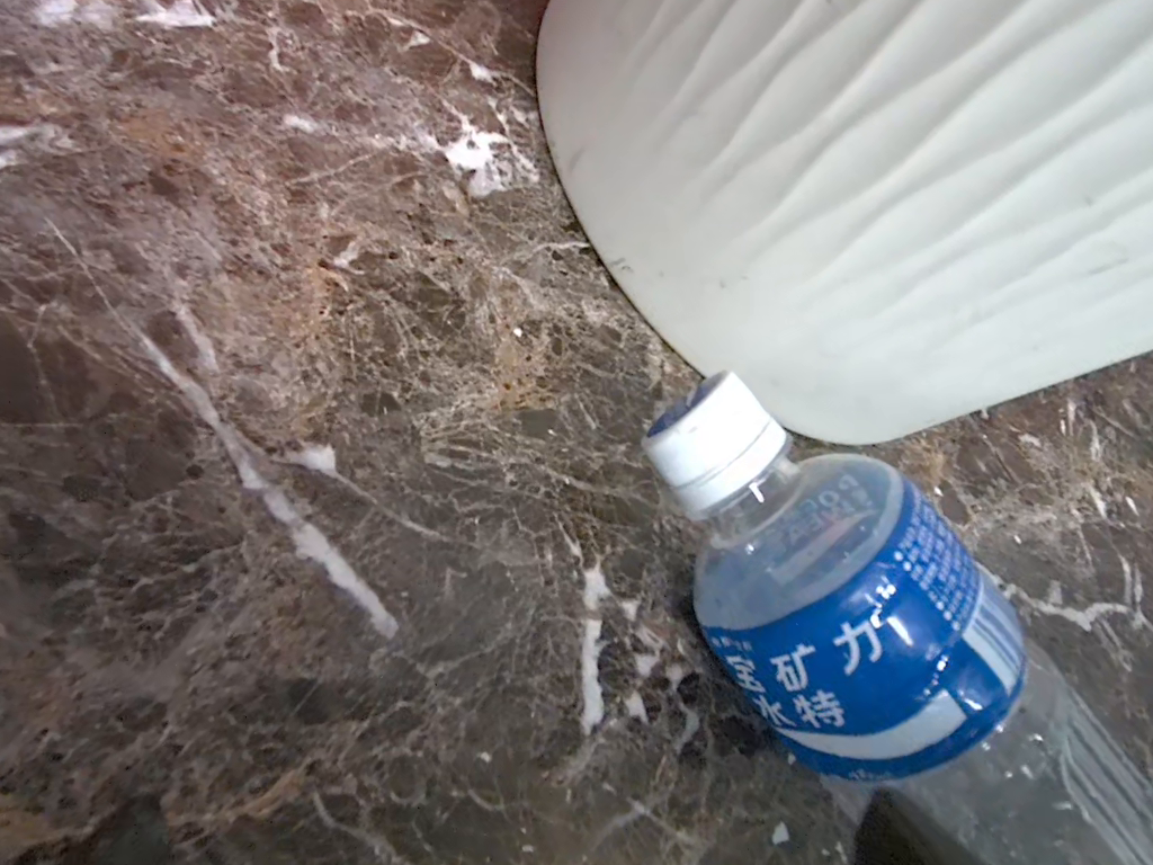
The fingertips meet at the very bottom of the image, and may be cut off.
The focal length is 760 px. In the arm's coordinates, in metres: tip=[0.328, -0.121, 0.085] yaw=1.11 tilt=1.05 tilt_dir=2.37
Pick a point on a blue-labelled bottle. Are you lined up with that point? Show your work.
Blue-labelled bottle: at (851, 638)
Where the gripper would land, going straight down: (326, 842)
Offset right in the picture ~ 0.097 m
Offset up in the picture ~ 0.036 m
Picture right, in the arm's axes = (cos(yaw), sin(yaw)) = (cos(1.11), sin(1.11)) = (0.445, 0.896)
Picture up, in the arm's axes = (-sin(yaw), cos(yaw)) = (-0.896, 0.445)
Move = offset right * picture right + offset up * picture up = 0.097 * (0.445, 0.896) + 0.036 * (-0.896, 0.445) = (0.011, 0.103) m
New position = tip + move = (0.328, -0.121) + (0.011, 0.103) = (0.339, -0.018) m
Distance to move = sqrt(0.011**2 + 0.103**2) = 0.104 m
Lined up (within 0.02 m)? 0.104 >= 0.02, so no
